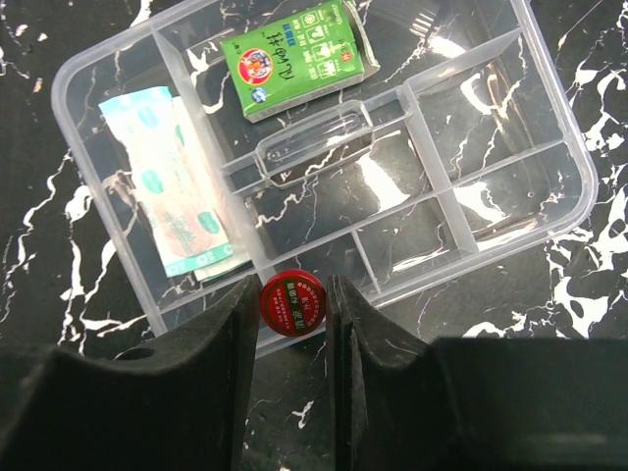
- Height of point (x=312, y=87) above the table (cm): 2.0
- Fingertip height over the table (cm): 4.5
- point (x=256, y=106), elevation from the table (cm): 1.9
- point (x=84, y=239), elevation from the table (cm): 0.0
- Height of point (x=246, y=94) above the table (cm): 2.1
